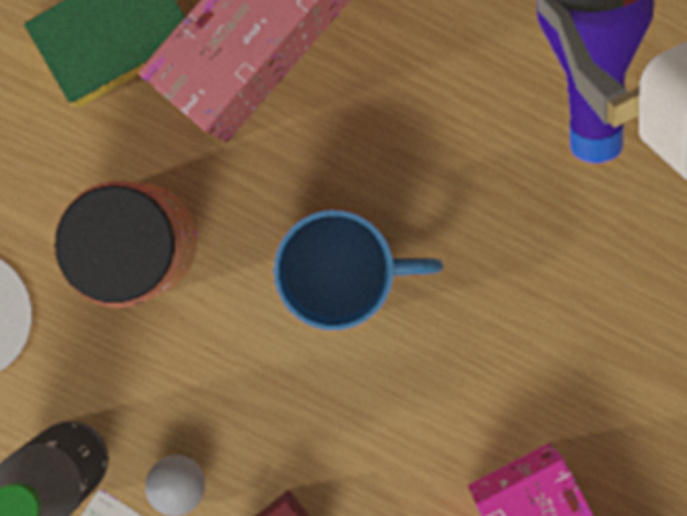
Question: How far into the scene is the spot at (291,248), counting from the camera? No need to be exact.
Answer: Around 41 inches

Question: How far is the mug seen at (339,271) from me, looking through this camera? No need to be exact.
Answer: Around 41 inches

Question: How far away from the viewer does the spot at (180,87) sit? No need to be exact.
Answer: Around 35 inches

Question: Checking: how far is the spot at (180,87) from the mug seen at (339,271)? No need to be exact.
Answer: Around 9 inches

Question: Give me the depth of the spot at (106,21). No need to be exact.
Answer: Around 40 inches

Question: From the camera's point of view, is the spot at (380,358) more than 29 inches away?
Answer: Yes

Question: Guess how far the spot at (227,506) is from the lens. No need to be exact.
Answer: Around 41 inches

